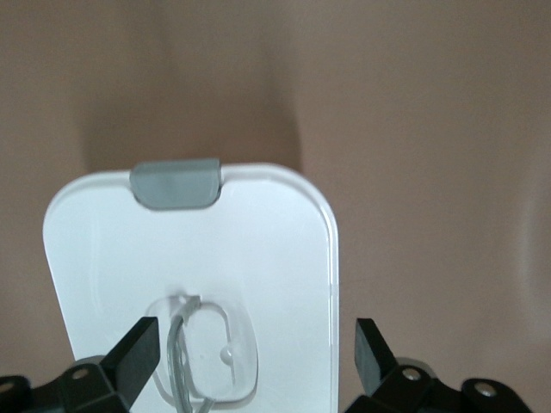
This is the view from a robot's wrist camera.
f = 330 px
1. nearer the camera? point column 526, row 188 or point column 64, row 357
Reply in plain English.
Comparing point column 526, row 188 and point column 64, row 357, the smaller distance from the camera belongs to point column 526, row 188.
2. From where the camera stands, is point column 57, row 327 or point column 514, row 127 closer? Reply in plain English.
In the comparison between point column 57, row 327 and point column 514, row 127, the closer to the camera is point column 514, row 127.
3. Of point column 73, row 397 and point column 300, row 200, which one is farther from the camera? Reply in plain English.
Of point column 300, row 200 and point column 73, row 397, the more distant from the viewpoint is point column 300, row 200.
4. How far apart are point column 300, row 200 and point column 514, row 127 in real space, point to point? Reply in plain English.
Measured in 3D, the distance from point column 300, row 200 to point column 514, row 127 is 0.299 m.
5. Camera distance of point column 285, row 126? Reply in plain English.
In camera coordinates, point column 285, row 126 has a depth of 0.383 m.
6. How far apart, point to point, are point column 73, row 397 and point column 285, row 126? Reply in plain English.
From point column 73, row 397 to point column 285, row 126 it is 0.332 m.
